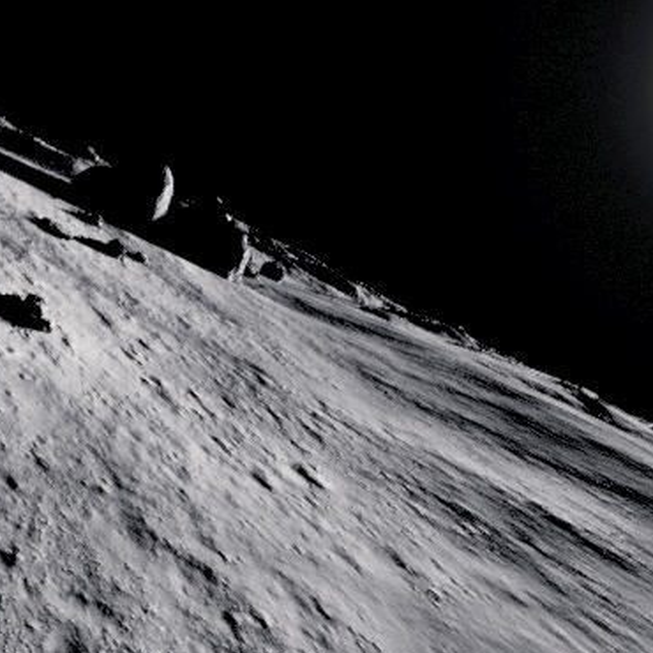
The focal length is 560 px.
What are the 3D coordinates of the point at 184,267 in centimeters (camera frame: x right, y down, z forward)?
(-1374, -529, 5435)

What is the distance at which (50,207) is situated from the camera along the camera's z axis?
40.4 metres

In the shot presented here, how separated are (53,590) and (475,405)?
57.7 m

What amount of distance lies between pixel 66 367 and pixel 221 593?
31.8 ft

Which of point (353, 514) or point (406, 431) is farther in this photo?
point (406, 431)

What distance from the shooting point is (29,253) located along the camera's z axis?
27.0m

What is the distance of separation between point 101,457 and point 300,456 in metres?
10.2

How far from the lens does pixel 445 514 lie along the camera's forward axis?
2423cm

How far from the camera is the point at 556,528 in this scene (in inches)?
1203

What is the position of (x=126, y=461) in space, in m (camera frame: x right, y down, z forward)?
(-5.14, 3.48, 13.63)

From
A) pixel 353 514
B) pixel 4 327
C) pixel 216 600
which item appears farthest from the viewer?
pixel 353 514

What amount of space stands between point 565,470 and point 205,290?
34.3 m

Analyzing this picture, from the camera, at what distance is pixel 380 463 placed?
1068 inches

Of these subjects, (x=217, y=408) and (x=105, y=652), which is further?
(x=217, y=408)

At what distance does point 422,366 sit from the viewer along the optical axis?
253 feet

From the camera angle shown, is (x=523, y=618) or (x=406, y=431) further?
(x=406, y=431)

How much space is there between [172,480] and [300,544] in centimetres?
391

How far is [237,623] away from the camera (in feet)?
32.9

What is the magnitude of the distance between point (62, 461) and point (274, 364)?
25883 millimetres

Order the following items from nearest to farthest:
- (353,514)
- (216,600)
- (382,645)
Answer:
1. (216,600)
2. (382,645)
3. (353,514)

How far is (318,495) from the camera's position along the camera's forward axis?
18.9 metres

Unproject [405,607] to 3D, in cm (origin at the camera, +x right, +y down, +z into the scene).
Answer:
(210, 755, 1437)

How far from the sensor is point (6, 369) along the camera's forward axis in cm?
1441
